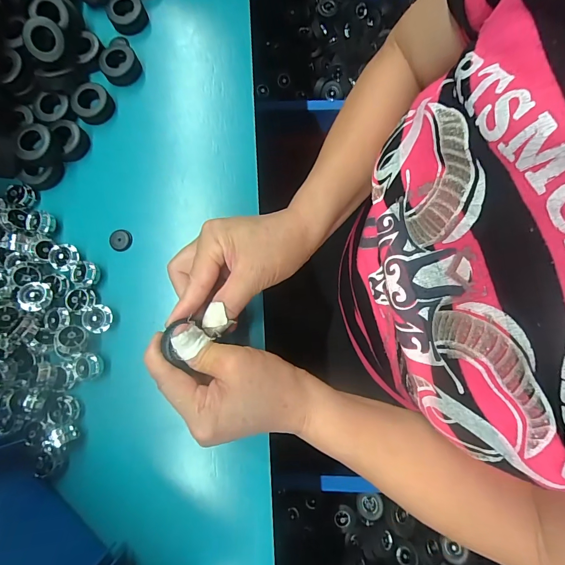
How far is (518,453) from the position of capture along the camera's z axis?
181 millimetres

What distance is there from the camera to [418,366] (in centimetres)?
23.6

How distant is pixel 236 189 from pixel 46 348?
0.733ft

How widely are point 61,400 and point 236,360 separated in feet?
0.604

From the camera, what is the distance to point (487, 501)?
0.707ft

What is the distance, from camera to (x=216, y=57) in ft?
1.188

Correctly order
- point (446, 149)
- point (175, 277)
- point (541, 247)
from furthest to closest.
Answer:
1. point (175, 277)
2. point (446, 149)
3. point (541, 247)

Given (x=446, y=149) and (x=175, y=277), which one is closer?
(x=446, y=149)

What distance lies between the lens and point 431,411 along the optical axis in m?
0.228

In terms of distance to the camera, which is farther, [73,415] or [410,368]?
[73,415]

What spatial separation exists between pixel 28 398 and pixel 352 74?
1.997ft

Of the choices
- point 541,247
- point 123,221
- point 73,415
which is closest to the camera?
point 541,247

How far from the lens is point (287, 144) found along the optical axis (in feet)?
1.929

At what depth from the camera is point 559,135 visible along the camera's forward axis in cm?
13.9

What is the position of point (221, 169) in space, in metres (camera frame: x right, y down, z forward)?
(-0.060, -0.111, 0.336)

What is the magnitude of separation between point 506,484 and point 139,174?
1.280 ft

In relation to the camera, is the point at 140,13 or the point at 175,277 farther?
the point at 140,13

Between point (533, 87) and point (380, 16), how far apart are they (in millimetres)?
567

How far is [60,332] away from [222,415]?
17.7cm

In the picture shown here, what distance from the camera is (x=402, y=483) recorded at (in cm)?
23.4

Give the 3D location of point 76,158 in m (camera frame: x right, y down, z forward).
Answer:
(-0.213, -0.128, 0.354)

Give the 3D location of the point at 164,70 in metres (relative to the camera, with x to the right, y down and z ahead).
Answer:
(-0.126, -0.225, 0.365)

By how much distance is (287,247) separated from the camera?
0.853 feet
